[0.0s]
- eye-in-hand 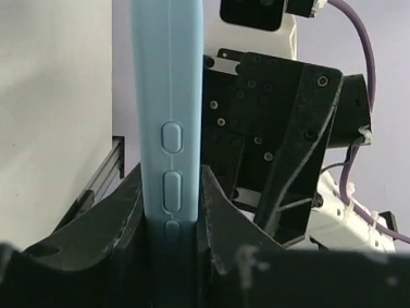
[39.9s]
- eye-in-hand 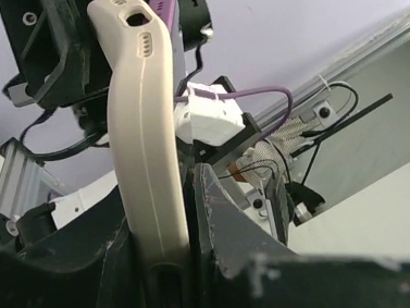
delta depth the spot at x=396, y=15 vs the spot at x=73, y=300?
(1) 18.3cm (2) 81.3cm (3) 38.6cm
2
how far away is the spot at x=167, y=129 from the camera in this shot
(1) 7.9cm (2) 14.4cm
1
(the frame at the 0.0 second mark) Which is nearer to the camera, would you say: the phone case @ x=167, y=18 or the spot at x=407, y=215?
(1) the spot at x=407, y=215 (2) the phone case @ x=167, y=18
2
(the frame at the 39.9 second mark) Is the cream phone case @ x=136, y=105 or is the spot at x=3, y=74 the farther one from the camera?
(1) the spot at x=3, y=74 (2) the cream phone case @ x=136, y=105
1
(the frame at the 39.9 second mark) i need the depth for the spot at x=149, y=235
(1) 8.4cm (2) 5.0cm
1
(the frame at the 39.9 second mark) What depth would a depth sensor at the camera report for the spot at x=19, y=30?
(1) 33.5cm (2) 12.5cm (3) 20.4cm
3
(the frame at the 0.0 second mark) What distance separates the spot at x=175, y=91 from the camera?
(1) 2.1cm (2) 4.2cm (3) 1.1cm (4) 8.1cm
4
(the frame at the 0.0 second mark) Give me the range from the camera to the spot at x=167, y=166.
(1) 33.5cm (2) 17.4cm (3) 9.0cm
3
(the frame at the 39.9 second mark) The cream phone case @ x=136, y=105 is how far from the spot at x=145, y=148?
0.8cm
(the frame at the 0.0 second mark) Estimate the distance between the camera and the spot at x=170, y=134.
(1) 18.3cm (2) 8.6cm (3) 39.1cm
2
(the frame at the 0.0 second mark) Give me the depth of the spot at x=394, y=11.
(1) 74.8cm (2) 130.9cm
1
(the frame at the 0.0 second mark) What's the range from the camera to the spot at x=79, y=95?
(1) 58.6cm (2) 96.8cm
1
